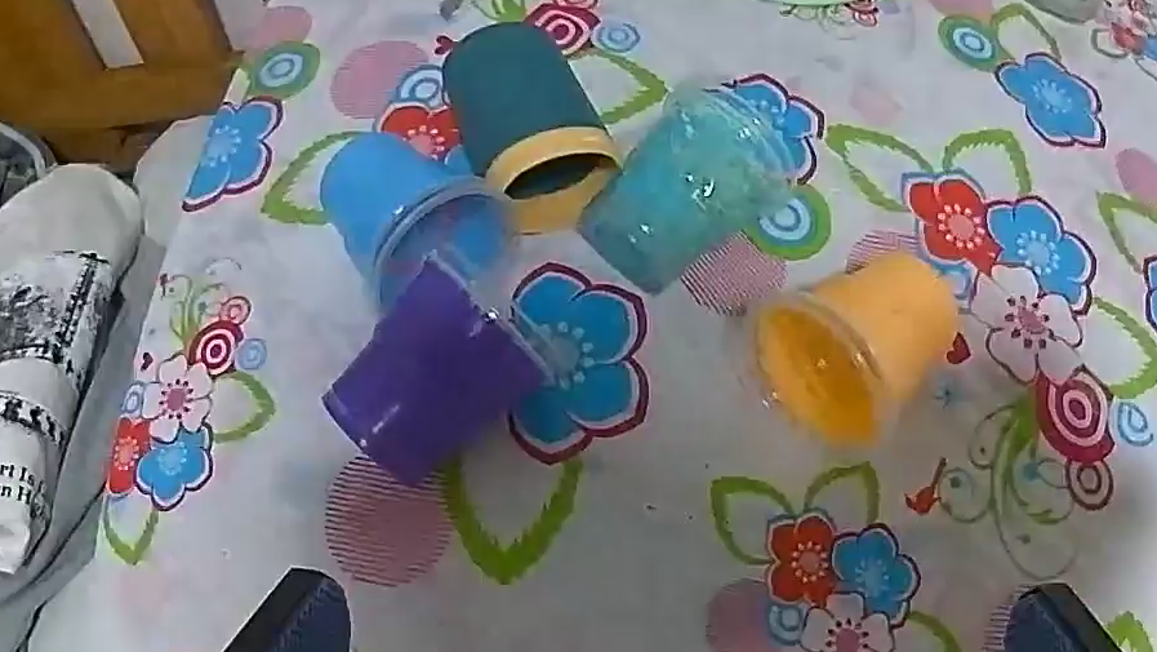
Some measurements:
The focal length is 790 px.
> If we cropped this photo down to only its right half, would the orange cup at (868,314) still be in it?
yes
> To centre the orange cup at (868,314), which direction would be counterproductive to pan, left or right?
left
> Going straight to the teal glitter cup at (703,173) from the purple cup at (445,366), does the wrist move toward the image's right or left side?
right
